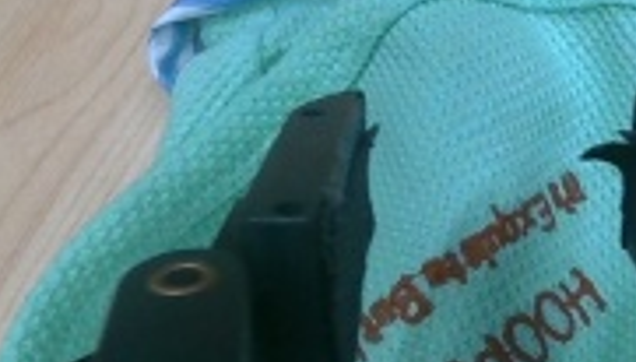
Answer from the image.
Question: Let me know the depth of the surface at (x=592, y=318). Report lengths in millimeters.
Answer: Approximately 132 millimeters.

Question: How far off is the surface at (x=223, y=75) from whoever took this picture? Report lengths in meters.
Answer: I'd estimate 0.164 meters.

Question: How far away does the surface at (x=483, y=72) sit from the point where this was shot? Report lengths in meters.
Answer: It's 0.141 meters away.

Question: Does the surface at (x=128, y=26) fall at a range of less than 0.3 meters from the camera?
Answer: yep

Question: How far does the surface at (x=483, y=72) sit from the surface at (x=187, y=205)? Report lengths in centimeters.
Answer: approx 6.3 centimeters

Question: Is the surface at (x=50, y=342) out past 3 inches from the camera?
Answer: yep

